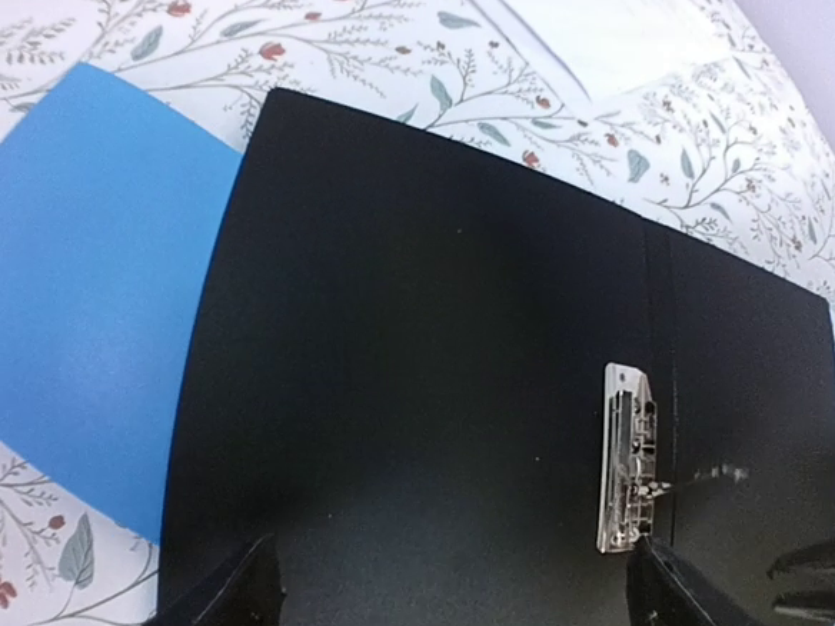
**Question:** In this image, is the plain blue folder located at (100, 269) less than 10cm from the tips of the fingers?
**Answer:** No.

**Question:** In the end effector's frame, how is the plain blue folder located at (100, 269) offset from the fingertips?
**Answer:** Left by 14.4cm; up by 3.5cm; forward by 9.3cm.

